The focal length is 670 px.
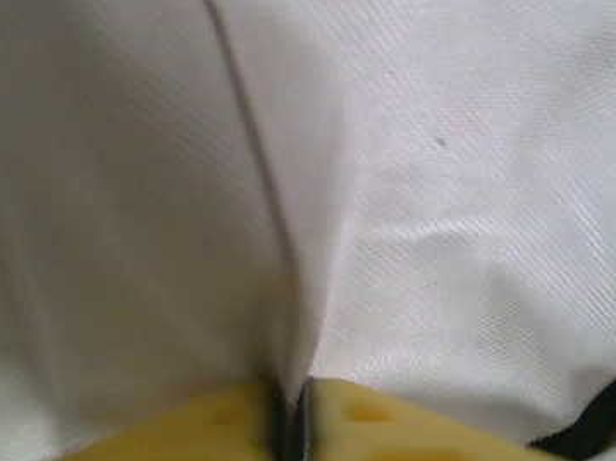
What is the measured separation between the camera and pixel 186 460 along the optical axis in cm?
7.2

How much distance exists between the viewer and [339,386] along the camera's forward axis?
0.291ft

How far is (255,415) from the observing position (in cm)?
8.0

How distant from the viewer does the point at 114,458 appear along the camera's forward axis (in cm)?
7.1

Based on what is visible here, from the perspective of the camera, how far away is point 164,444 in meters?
0.074

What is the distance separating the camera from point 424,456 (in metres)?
0.073

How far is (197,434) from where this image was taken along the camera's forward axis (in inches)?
3.00
